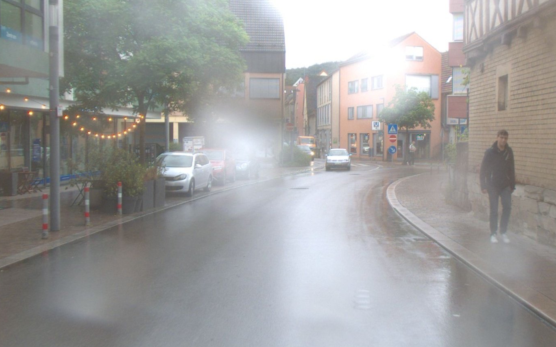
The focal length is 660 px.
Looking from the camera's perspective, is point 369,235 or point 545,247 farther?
point 369,235

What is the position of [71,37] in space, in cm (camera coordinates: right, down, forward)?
(-550, -349, 1795)

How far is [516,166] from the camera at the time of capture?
1073cm

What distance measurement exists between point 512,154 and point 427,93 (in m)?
57.1

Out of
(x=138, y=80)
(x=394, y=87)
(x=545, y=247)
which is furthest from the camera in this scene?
(x=394, y=87)

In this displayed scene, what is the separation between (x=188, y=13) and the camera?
62.8 ft

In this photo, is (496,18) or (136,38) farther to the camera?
(136,38)

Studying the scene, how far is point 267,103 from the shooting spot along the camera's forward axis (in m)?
51.7

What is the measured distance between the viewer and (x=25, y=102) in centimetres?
2263

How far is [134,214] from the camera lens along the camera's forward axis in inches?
675

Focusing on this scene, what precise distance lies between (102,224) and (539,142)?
929cm

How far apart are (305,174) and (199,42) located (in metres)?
33.4

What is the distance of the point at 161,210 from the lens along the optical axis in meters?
18.3

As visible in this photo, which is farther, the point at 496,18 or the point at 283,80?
the point at 283,80

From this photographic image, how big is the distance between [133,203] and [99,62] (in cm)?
407

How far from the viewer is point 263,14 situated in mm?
54478

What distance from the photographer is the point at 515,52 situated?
39.1 ft

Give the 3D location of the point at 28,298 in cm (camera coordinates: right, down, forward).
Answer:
(-444, 213, 1219)

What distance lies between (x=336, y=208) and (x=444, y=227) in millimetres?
5012

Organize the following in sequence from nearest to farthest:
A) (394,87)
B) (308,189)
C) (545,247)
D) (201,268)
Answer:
(201,268) → (545,247) → (308,189) → (394,87)

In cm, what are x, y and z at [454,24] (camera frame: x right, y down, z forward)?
(1033, -830, 3752)

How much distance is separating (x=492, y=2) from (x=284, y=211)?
23.6 feet

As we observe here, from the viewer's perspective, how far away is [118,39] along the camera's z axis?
18.2 m
